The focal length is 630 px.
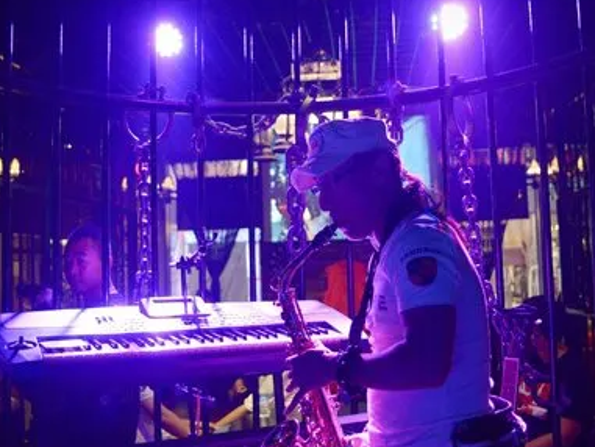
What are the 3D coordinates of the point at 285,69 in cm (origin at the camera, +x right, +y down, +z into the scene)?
(-31, -364, 1497)

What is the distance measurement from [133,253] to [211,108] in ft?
10.9

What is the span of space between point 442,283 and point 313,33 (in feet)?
34.1

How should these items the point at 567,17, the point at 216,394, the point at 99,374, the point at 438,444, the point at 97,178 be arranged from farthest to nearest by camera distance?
the point at 97,178 → the point at 567,17 → the point at 216,394 → the point at 99,374 → the point at 438,444

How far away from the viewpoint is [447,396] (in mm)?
2525

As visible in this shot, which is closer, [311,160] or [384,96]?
[311,160]

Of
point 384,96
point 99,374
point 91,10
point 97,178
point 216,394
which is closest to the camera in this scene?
point 99,374

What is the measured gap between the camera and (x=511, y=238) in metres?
20.8

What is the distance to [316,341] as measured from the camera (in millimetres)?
3606

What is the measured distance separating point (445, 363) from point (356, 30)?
11013 millimetres

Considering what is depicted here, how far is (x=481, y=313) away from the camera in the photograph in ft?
8.59

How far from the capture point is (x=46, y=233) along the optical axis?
426 centimetres

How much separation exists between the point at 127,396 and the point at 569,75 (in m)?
3.48

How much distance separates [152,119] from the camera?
447 centimetres

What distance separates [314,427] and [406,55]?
41.4 feet

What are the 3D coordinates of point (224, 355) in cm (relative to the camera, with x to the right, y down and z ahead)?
(-41, 73, 348)

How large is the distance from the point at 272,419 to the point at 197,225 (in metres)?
5.57

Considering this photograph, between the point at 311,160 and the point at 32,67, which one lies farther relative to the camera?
the point at 32,67

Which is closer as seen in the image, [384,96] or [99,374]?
[99,374]

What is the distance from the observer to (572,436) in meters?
4.82

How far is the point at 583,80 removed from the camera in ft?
12.1

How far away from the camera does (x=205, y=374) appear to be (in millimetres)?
3424

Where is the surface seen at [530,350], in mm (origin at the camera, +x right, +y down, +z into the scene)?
(1947, 1070, 5409)
